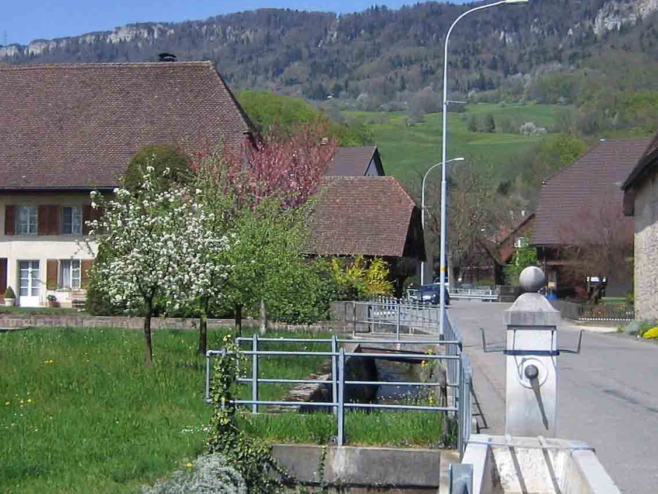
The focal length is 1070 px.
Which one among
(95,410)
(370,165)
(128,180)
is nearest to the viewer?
(95,410)

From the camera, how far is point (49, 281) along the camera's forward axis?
42574 mm

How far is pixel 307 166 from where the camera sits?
40.9 metres

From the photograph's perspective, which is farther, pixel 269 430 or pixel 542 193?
pixel 542 193

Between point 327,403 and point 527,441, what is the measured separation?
165 inches

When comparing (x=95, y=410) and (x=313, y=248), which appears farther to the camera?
(x=313, y=248)

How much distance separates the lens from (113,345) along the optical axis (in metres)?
20.4

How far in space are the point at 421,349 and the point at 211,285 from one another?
32.1ft

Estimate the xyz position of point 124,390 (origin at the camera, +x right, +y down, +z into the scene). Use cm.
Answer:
(-264, 185, 1373)

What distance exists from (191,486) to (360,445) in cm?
410

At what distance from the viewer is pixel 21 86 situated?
155ft

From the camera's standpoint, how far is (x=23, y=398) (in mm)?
12871

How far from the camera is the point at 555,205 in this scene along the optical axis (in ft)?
200

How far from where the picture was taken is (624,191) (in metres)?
41.9

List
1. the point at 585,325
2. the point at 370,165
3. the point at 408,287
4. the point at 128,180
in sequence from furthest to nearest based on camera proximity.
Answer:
the point at 370,165
the point at 408,287
the point at 585,325
the point at 128,180

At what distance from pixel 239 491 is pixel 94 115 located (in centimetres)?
3804

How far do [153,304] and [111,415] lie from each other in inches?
226

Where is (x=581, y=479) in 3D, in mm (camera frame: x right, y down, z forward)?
(1671, 1542, 7039)

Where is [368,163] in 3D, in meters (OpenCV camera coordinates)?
(2.71, -5.73, 73.62)

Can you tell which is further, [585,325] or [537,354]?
[585,325]

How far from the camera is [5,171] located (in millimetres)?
43012

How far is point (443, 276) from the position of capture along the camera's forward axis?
86.5 feet

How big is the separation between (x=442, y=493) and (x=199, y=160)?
26795 mm
